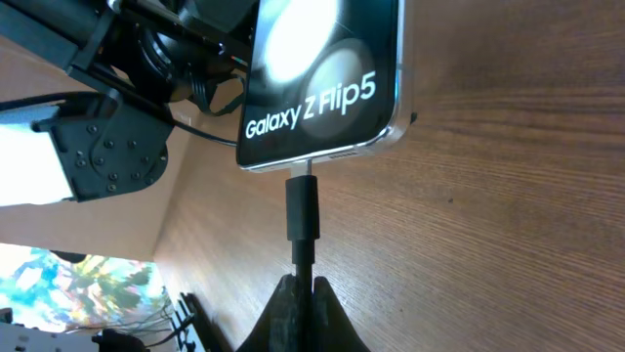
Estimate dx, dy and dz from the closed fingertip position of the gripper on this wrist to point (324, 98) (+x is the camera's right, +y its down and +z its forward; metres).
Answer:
(0.004, -0.055, -0.009)

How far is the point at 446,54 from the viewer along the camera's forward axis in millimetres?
280

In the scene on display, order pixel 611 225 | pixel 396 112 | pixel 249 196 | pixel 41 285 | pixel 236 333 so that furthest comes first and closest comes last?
pixel 41 285, pixel 249 196, pixel 236 333, pixel 611 225, pixel 396 112

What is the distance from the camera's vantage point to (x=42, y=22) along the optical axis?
186mm

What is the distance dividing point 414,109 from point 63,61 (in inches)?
10.51

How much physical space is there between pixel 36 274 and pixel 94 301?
1.380ft

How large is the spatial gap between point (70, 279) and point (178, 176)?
204.7cm

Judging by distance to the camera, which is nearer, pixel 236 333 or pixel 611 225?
pixel 611 225

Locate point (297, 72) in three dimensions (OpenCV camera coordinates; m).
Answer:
(-0.004, -0.031, 0.096)

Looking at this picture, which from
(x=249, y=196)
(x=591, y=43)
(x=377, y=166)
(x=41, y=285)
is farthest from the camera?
(x=41, y=285)

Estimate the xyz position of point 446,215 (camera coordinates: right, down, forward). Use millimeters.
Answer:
(103, 31, 238)

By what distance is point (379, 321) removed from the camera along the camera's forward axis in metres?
0.26

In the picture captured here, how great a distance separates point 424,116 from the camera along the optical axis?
280 millimetres

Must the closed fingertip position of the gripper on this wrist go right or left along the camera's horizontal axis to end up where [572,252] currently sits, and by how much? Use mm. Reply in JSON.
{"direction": "right", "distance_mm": 147}

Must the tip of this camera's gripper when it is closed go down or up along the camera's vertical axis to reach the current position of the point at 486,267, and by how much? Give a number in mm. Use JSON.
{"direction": "down", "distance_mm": 26}

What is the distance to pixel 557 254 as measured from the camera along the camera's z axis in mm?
180

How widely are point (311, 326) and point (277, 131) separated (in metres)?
0.06

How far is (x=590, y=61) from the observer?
0.635ft

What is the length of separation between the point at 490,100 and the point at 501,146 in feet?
0.13

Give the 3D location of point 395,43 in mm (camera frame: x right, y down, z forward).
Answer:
(20, -30, 72)

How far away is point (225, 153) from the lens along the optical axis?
64.4 cm

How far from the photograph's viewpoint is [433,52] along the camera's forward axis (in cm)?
29.2

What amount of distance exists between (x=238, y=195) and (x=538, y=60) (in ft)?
1.44

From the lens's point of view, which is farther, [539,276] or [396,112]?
[539,276]

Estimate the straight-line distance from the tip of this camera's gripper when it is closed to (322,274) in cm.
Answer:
24.1

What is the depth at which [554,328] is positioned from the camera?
17.2 cm
